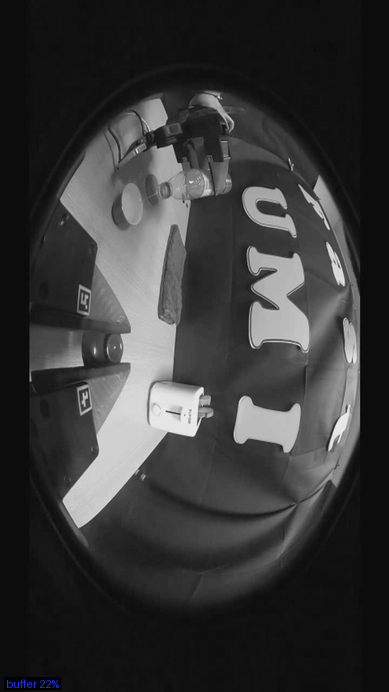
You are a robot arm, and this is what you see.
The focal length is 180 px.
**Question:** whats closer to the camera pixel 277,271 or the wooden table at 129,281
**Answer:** The wooden table at 129,281.

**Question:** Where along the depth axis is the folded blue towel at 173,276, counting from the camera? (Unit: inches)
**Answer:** 21.3 in.

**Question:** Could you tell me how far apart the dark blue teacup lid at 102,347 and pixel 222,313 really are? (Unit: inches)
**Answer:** 21.2 in.

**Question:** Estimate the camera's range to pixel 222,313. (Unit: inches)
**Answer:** 23.4 in.

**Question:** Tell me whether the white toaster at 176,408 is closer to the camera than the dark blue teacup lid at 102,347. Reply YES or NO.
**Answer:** NO.

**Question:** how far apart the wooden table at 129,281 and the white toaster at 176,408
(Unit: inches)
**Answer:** 12.6 in.

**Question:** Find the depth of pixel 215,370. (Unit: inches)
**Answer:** 23.3 in.

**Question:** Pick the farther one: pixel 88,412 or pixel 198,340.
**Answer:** Pixel 198,340.

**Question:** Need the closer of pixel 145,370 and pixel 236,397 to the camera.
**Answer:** Pixel 145,370.

